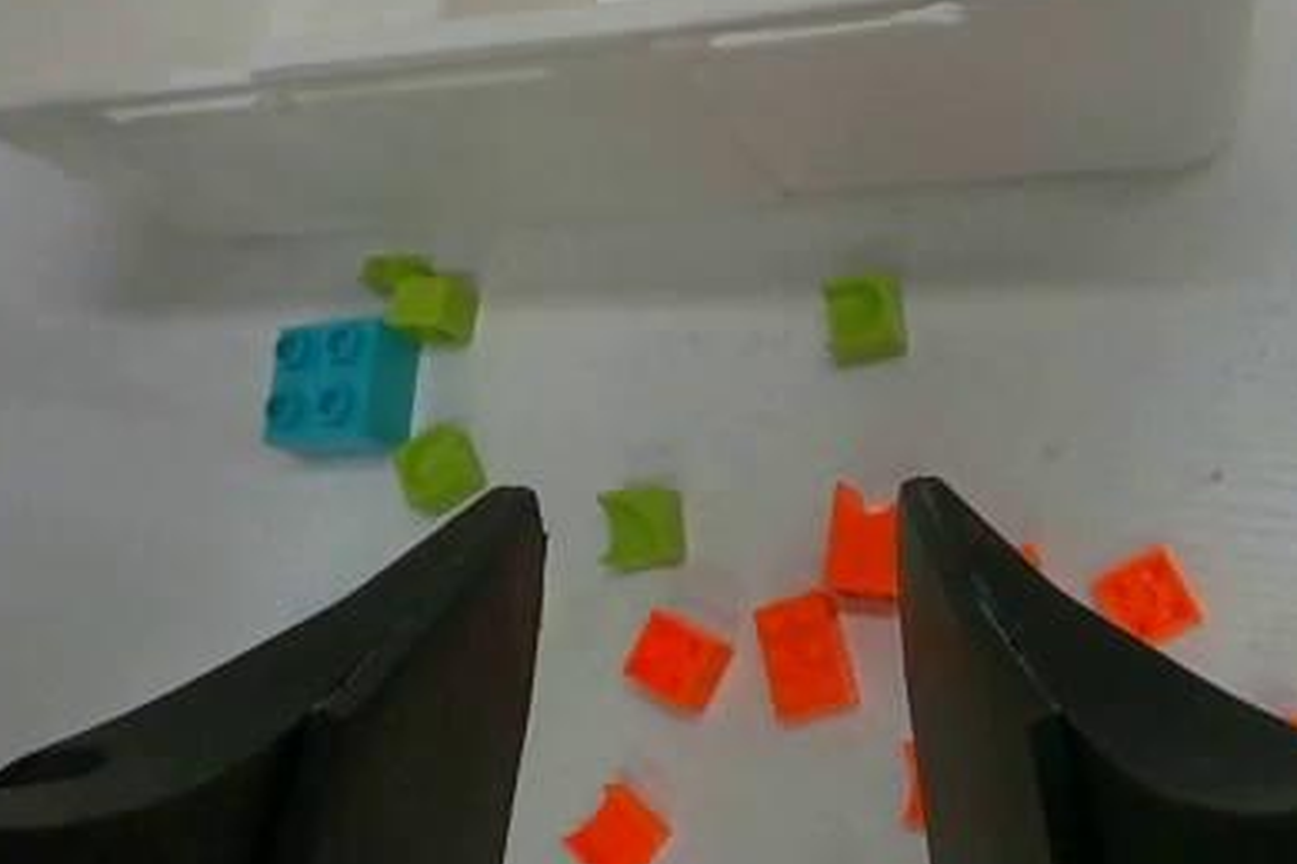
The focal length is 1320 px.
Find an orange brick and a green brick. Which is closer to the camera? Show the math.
Orange brick: at (798, 632), depth ≈ 27.4 cm
Green brick: at (441, 472), depth ≈ 32.0 cm
Compare the depths: 27.4 < 32.0
Answer: orange brick
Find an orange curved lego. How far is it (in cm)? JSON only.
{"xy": [618, 845], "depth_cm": 27.7}
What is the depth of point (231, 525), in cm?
35.1
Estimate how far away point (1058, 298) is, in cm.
28.7
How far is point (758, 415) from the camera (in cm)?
30.4
